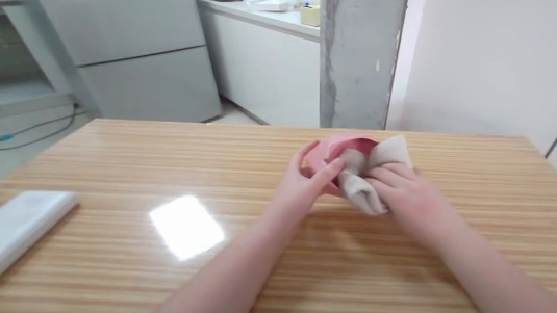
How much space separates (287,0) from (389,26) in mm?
822

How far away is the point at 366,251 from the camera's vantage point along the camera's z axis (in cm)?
40.8

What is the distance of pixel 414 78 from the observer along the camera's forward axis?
70.7cm

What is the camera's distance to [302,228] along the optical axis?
43.9cm

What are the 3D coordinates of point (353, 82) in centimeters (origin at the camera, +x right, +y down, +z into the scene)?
(20.4, -26.2, 82.1)

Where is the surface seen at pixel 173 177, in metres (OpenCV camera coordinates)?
(-0.154, 0.034, 0.563)

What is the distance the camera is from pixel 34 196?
51.9 centimetres

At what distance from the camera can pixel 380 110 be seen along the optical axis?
2.675 ft

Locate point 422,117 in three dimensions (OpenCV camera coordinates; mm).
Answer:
(377, -132, 780)

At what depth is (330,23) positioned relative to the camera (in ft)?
2.44

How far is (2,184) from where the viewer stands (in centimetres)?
57.1

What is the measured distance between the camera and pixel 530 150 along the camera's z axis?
52.5 centimetres

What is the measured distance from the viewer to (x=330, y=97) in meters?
0.94
